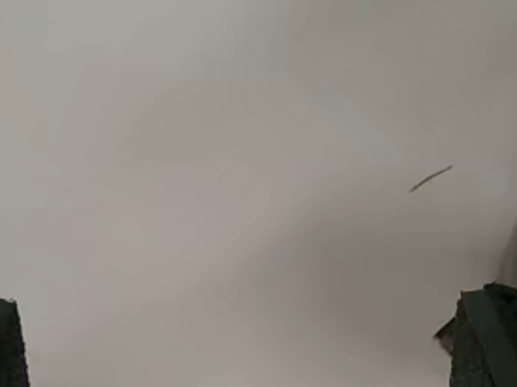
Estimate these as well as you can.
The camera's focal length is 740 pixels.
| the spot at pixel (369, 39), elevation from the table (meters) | 0.000 |
